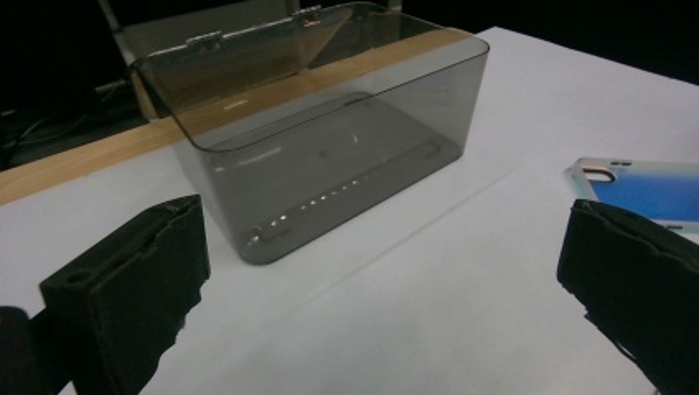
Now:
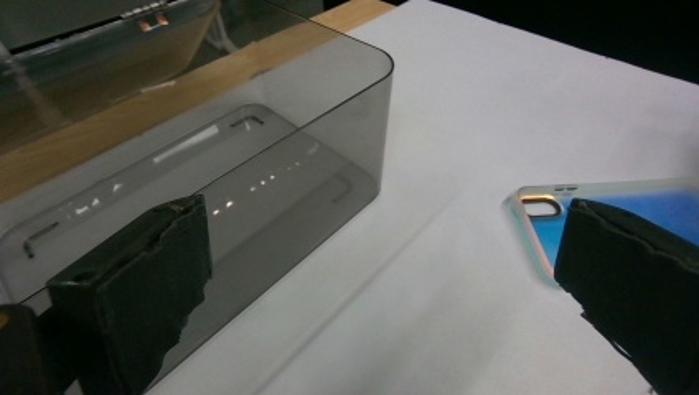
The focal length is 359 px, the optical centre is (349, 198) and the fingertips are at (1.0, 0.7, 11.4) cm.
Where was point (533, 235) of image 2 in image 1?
[592, 193]
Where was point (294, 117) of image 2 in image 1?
[396, 103]
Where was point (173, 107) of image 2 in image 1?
[293, 94]
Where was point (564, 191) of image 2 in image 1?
[619, 166]
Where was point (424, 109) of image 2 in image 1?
[500, 107]
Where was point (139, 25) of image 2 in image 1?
[302, 21]
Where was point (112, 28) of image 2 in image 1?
[286, 21]
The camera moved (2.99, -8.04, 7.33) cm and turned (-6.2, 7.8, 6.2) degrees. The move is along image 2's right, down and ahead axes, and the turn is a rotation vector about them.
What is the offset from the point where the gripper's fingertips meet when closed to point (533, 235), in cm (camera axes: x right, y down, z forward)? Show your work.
Same point in image 1: (592, 193)
Lens distortion: small
Without the rotation = (592, 193) rotated by (6.2, -7.8, -6.2) degrees = (525, 134)
Shift in y = 134 - 235 = -101 px
Pixels from centre = 134 - 198 = -64 px
Depth = (focal length * move down - pixels from centre * move ahead) / shift = (359 * (-8.04) - (-64) * 7.33) / (-101) = (-2886.36 - (-469.12)) / (-101) = -2417.24 / (-101) = 23.9 cm
Right of the camera = (x - centre x) * depth / focal length = (533 - 349) * 23.9 / 359 = 12.2 cm
Down from the camera = (y - centre y) * depth / focal length = (235 - 198) * 23.9 / 359 = 2.5 cm
Offset = (right, down, depth) - fingertips = (12.2, 2.5, 23.9) - (1.0, 0.7, 11.4) = (11.2, 1.8, 12.5) cm
Between the fingers? no
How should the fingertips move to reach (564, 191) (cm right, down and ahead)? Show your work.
Same point in image 1: (619, 166)
Lens distortion: small
Without the rotation = (619, 166) rotated by (6.2, -7.8, -6.2) degrees = (547, 106)
Shift in y = 106 - 191 = -85 px
Pixels from centre = 106 - 198 = -92 px
Depth = (focal length * move down - pixels from centre * move ahead) / shift = (359 * (-8.04) - (-92) * 7.33) / (-85) = (-2886.36 - (-674.36)) / (-85) = -2212 / (-85) = 26.0 cm
Right of the camera ≈ 15.7 cm
Down from the camera ≈ -0.5 cm
Offset = (right, down, depth) - fingertips = (15.7, -0.5, 26.0) - (1.0, 0.7, 11.4) = (14.7, -1.2, 14.6) cm
Between the fingers? no
